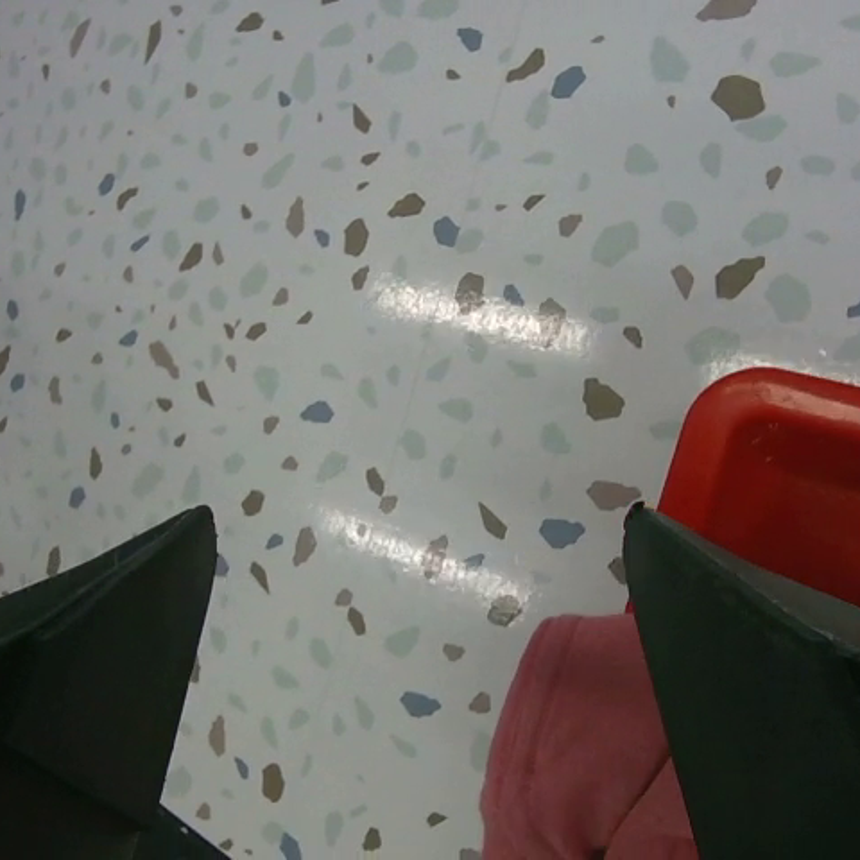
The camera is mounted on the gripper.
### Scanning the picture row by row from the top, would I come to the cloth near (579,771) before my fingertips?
No.

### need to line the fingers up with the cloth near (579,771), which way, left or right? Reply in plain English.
To reach the cloth near (579,771), the hand has to go right.

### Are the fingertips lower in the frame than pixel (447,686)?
No.

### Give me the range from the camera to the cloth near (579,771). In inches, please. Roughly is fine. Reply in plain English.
The estimated depth of the cloth near (579,771) from the camera is 8 inches.

